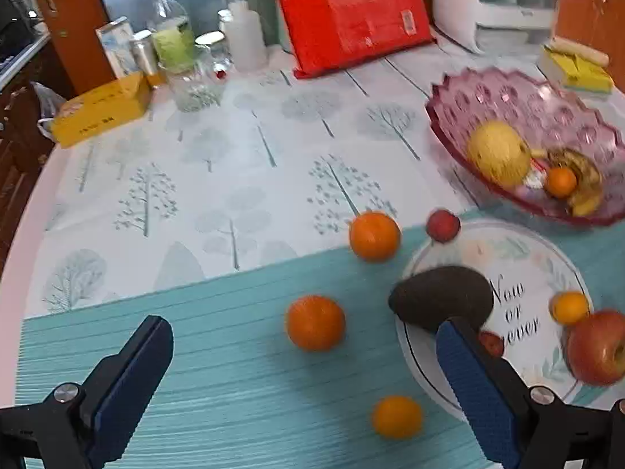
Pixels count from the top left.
<question>To bring the camera into contact with one of the yellow tissue pack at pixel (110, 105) or the small orange fruit at pixel (313, 321), which needs more travel?</question>
<answer>the yellow tissue pack</answer>
<question>Want the yellow tissue pack farther from the image centre? Push it from which side, left or right?</question>
<answer>right</answer>
<question>Suppose the red package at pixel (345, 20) gets the label 'larger item' and the small orange fruit at pixel (313, 321) gets 'smaller item'. Is that labeling mistaken?</question>
<answer>no</answer>
<question>Suppose a sheet of paper hides the photo's right half. Would most of the yellow tissue pack be hidden?</question>
<answer>no</answer>
<question>With a close-up lens at one fixed working distance, which of the small orange fruit at pixel (313, 321) or the red package would take more scanning to image completely?</question>
<answer>the red package</answer>
<question>With two side-by-side cameras at this spot, which would have the bigger pixel offset between views: the small orange fruit at pixel (313, 321) or the red package?</question>
<answer>the small orange fruit</answer>
